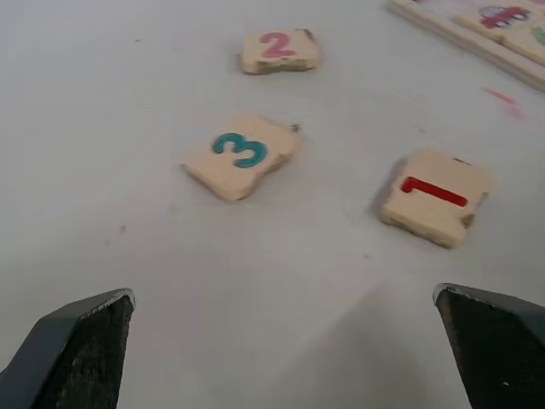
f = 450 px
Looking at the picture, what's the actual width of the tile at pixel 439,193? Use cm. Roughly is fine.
3 cm.
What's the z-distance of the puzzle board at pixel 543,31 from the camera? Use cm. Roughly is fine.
20 cm.
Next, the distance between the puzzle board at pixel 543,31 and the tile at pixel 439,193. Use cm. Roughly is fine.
12 cm.
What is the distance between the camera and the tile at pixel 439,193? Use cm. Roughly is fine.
15 cm.
